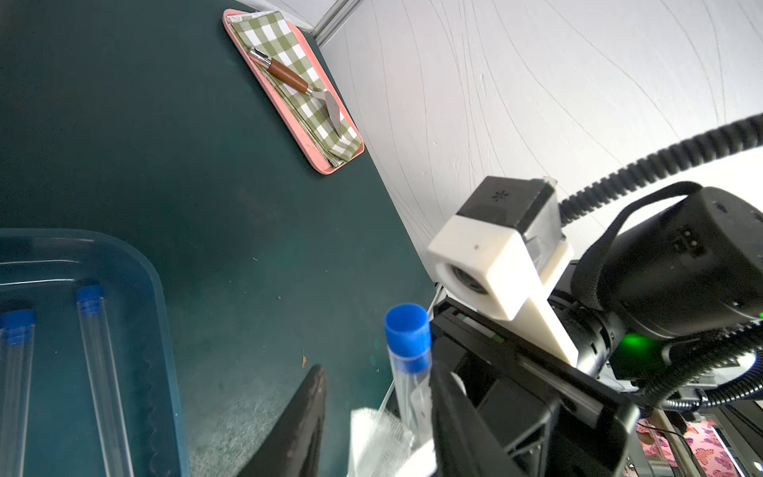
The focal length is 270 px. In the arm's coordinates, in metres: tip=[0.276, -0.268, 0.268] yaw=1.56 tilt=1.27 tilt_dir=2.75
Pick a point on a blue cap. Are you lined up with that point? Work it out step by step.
Blue cap: at (411, 332)
Going straight down, the gripper lands at: (378, 381)
Error right in the image ~ -0.007 m (as if seen from straight overhead; perspective puts the point's pixel right of the landing spot)
Error up in the image ~ 0.011 m
Image right, in the arm's axes = (cos(yaw), sin(yaw)) = (cos(1.56), sin(1.56)) = (0.011, 1.000)
Image up, in the arm's axes = (-sin(yaw), cos(yaw)) = (-1.000, 0.011)
Move = error right * image right + error up * image up = -0.007 * (0.011, 1.000) + 0.011 * (-1.000, 0.011) = (-0.011, -0.007) m
New position = tip + move = (0.276, -0.268) + (-0.011, -0.007) = (0.265, -0.275) m
Distance to move = sqrt((-0.011)**2 + (-0.007)**2) = 0.013 m
Lined up (within 0.02 m)? 0.013 < 0.02, so yes
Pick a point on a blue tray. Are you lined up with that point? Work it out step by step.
Blue tray: at (59, 421)
Going straight down, the gripper lands at: (378, 381)
Error right in the image ~ -0.049 m
Error up in the image ~ -0.008 m
Image right, in the arm's axes = (cos(yaw), sin(yaw)) = (cos(1.56), sin(1.56)) = (0.011, 1.000)
Image up, in the arm's axes = (-sin(yaw), cos(yaw)) = (-1.000, 0.011)
Move = error right * image right + error up * image up = -0.049 * (0.011, 1.000) + (-0.008) * (-1.000, 0.011) = (0.007, -0.049) m
New position = tip + move = (0.276, -0.268) + (0.007, -0.049) = (0.283, -0.317) m
Distance to move = sqrt(0.007**2 + (-0.049)**2) = 0.049 m
Lined up (within 0.02 m)? 0.049 >= 0.02, so no
